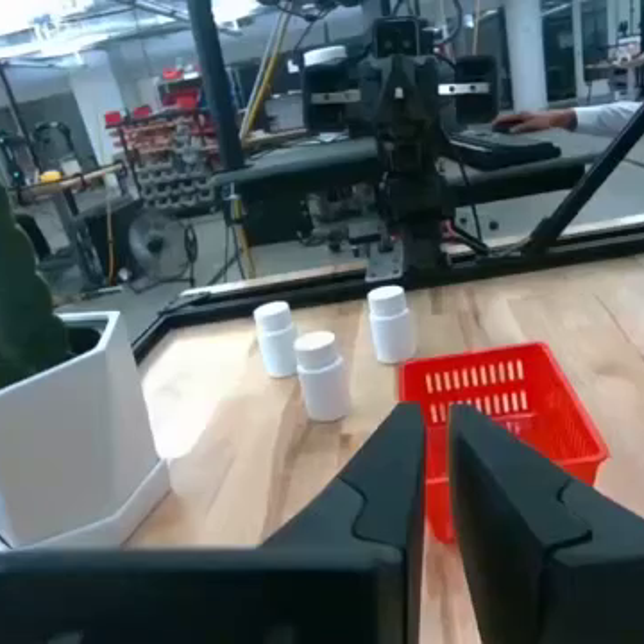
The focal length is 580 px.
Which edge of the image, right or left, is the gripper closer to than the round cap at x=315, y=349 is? right
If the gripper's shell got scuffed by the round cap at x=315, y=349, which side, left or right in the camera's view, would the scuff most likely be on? left
